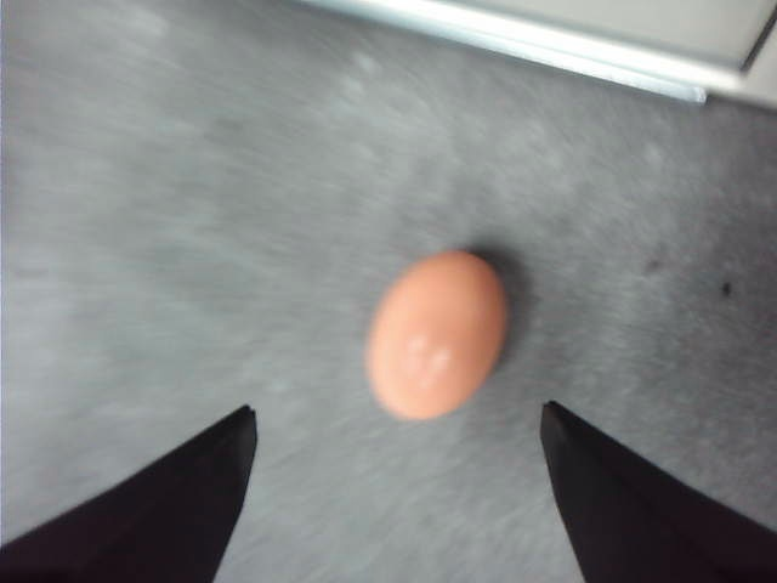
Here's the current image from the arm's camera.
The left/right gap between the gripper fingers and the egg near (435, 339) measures 0.011 m right.
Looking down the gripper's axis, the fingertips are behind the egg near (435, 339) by 0.051 m.
